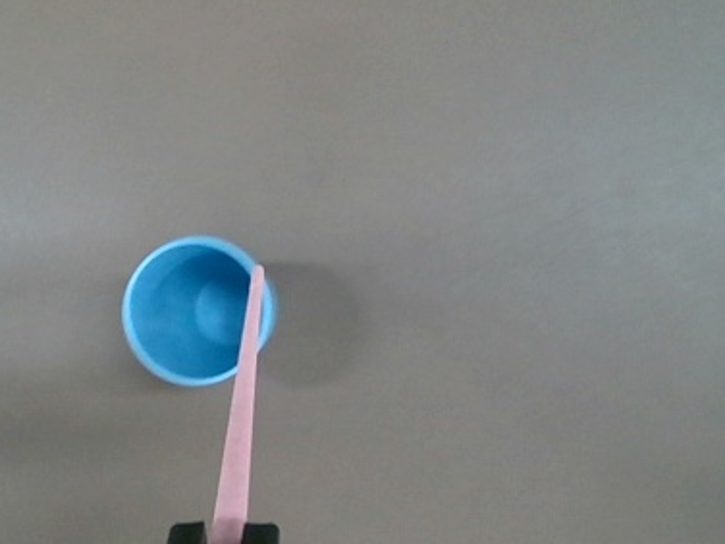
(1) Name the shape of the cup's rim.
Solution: Round, like a circle.
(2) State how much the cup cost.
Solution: I can't tell the cup's price from this photo.
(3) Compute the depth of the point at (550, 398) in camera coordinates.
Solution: From the viewpoint of this photo, the point at (550, 398) is 48.4 centimeters away.
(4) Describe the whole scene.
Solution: A blue, round, open cup sits on a plain grey surface, seen from above. A thin pink stick, held between black gripper tips at the bottom edge, extends up across the right side of the cup. The rest of the surface is empty, with a soft shadow to the right of the cup.
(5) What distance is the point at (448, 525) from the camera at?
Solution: In this image, the depth of the point at (448, 525) is roughly 48.3 centimeters.
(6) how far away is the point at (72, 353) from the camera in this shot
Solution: From the lens, the point at (72, 353) is about 49.3 centimeters away.
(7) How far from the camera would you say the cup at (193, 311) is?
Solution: From the look of it, the cup at (193, 311) is 48.2 centimeters from the camera.
